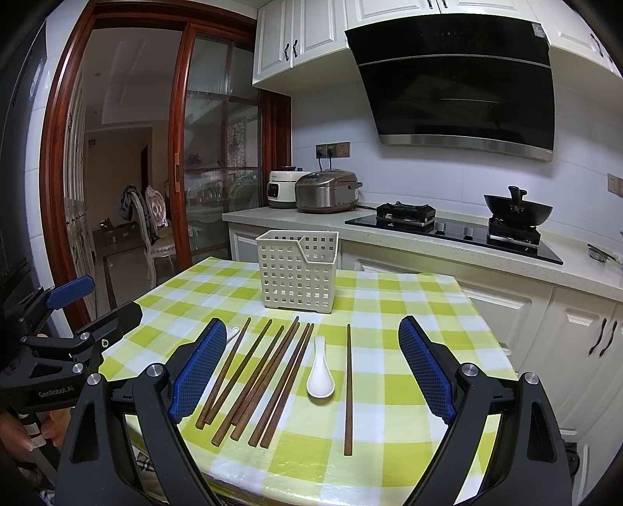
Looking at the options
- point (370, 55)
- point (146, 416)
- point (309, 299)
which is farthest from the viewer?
point (370, 55)

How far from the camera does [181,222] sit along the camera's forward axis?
47.73 inches

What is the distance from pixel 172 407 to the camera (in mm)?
60

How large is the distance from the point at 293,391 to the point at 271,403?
0.036 meters

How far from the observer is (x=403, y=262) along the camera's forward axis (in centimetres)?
71.6

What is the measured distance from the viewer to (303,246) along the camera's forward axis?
1.671 ft

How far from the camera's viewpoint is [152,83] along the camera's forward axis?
9.298ft

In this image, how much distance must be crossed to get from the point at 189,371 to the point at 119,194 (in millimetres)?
5838

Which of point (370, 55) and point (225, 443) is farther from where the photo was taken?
point (370, 55)

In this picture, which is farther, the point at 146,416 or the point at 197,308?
the point at 197,308

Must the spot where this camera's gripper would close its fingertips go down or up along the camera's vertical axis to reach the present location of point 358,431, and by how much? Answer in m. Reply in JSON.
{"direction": "down", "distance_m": 0.160}

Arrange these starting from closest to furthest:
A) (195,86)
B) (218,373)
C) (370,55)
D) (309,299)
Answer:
1. (218,373)
2. (309,299)
3. (370,55)
4. (195,86)

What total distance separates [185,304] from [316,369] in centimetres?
35.4

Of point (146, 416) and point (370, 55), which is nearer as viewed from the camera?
point (146, 416)

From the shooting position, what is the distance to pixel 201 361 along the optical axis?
0.289ft

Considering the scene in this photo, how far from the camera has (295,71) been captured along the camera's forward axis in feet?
3.510

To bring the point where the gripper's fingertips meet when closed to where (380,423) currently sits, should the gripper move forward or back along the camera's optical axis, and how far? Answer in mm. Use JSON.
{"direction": "forward", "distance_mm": 94}

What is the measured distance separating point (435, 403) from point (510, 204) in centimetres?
82.3

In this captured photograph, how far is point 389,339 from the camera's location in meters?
0.381

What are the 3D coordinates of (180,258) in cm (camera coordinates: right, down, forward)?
(-78.0, 0.6, 126.3)

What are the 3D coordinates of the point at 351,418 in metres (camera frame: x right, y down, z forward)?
(0.045, 0.189, 0.235)

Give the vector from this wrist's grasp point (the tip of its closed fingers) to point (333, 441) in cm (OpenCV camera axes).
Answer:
(2.1, 16.3, 7.5)

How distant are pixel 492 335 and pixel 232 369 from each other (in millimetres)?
465

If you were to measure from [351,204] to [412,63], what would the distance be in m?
0.780

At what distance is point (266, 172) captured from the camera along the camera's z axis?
1.641 meters

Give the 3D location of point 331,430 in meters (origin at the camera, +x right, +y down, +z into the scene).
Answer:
(0.021, 0.195, 0.219)

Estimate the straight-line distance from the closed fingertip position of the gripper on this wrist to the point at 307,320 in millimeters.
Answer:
329
